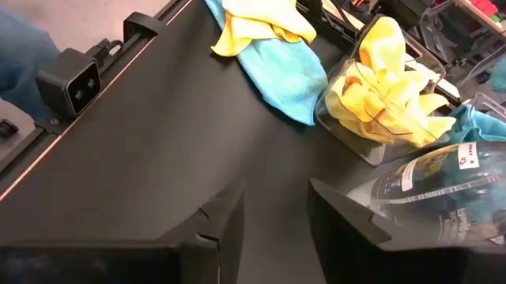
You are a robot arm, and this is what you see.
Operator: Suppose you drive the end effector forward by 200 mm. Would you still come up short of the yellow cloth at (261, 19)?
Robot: Yes
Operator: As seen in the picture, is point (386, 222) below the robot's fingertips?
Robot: Yes
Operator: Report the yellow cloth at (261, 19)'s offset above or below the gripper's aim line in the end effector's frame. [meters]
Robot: 0.099 m up
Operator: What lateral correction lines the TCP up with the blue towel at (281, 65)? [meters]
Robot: 0.033 m to the right
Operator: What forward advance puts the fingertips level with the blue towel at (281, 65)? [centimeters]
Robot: 34.3 cm
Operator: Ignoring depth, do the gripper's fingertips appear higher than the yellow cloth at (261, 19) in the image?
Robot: No
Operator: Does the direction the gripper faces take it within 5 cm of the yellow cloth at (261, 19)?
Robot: No
